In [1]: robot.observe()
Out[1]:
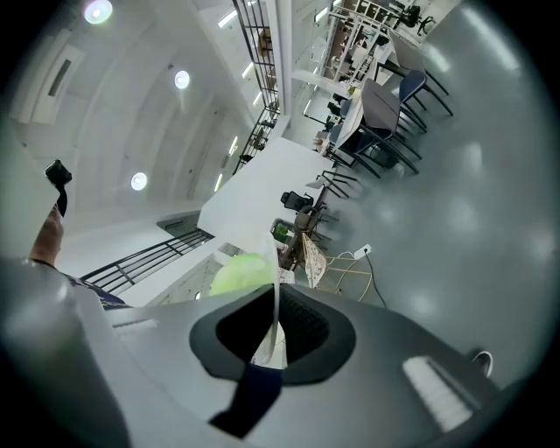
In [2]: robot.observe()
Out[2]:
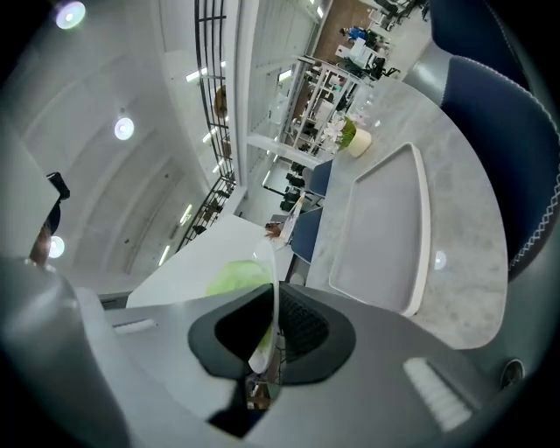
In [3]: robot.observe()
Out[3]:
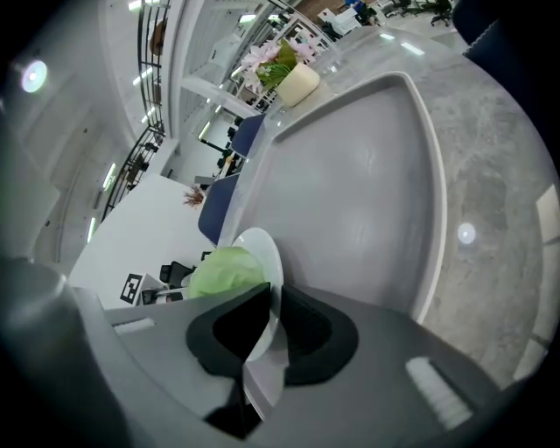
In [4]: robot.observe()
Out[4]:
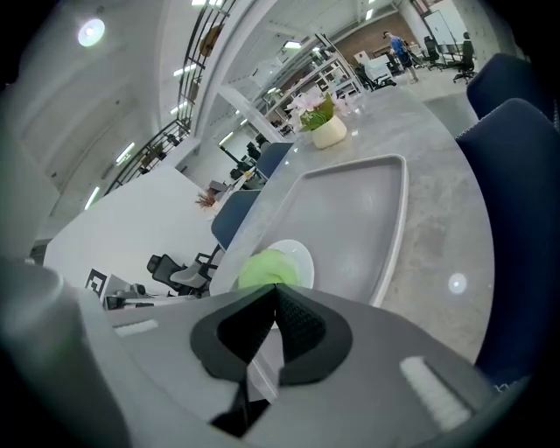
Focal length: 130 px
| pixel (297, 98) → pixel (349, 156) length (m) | 0.26 |
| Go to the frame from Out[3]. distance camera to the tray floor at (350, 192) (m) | 0.11 |
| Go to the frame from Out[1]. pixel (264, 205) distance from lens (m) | 4.32 |
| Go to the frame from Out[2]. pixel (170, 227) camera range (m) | 5.51 |
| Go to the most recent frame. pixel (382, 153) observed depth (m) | 0.23 |
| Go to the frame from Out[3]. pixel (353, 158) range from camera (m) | 0.11 |
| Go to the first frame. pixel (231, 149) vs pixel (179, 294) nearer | pixel (179, 294) |
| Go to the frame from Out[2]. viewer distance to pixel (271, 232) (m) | 1.65 |
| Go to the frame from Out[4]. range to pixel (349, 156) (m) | 0.31 |
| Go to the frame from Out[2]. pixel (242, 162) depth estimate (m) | 4.20 |
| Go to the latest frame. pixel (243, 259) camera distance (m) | 0.40 |
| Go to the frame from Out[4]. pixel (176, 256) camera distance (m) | 2.31 |
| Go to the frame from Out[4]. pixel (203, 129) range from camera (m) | 3.54 |
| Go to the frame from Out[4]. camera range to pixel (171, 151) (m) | 3.47 |
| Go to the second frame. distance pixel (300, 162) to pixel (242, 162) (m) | 2.02 |
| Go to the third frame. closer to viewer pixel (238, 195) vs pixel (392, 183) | pixel (392, 183) |
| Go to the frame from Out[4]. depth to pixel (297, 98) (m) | 0.34 |
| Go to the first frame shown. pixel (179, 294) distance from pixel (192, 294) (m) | 0.74 |
